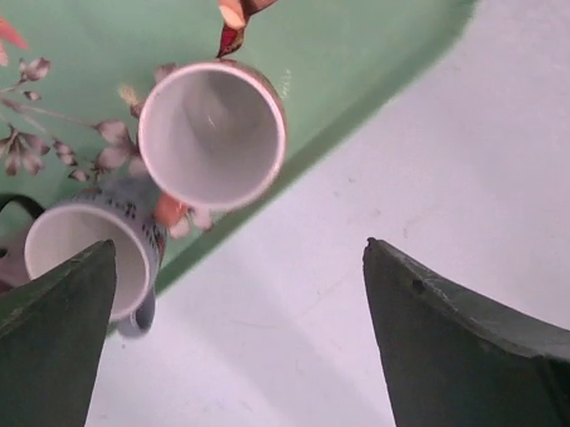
Of the point at column 545, row 396 and the point at column 336, row 50, which is a longer way from the camera?

the point at column 336, row 50

Along the viewing direction, how far away is the point at column 291, row 102?

0.301 m

nearer the camera? the point at column 47, row 253 or the point at column 318, row 102

the point at column 47, row 253

How far is the point at column 257, row 62 from where the picture was taken?

0.294 m

Let me check the distance from the point at column 47, row 253 to the point at column 545, row 396.

0.253 m

In three-dimensional space, how far apart are the point at column 318, row 102 and the point at column 291, row 102?

0.017 m

Along the viewing direction, how far away is the point at column 131, row 318?

0.291 m

